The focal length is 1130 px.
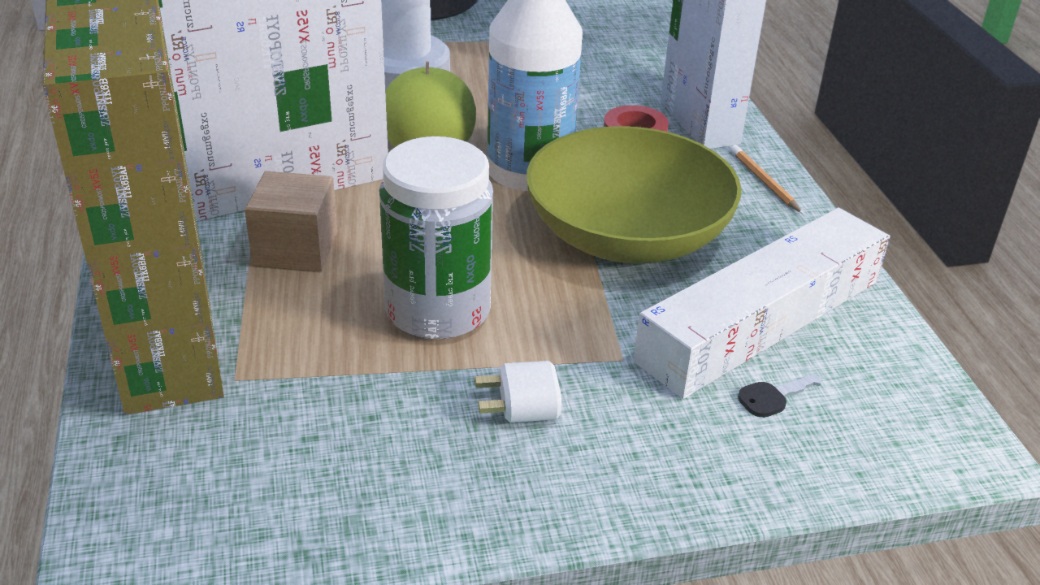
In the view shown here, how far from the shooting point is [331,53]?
796 mm

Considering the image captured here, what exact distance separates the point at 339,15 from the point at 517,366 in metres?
0.287

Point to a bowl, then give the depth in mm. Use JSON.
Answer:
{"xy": [633, 192], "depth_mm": 864}

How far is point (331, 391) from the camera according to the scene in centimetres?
68.7

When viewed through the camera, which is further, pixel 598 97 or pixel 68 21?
pixel 598 97

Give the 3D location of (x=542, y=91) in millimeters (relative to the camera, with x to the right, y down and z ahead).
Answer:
(16, -146, 820)

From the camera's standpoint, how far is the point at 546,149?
83.6cm

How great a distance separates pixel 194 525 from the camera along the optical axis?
601 mm

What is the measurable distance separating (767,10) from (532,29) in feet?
8.046

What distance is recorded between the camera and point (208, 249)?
79.8cm

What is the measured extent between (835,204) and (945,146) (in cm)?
27.0

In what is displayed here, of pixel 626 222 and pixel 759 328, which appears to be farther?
pixel 626 222

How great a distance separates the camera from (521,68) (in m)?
0.811

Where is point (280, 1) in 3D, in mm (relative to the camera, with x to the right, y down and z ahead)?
(-160, -195, 757)

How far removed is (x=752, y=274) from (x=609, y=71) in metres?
0.373

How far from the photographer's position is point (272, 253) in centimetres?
77.4

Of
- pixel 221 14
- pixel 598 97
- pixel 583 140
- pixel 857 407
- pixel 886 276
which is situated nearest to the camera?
pixel 857 407

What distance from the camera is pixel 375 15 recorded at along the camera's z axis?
79.5 cm
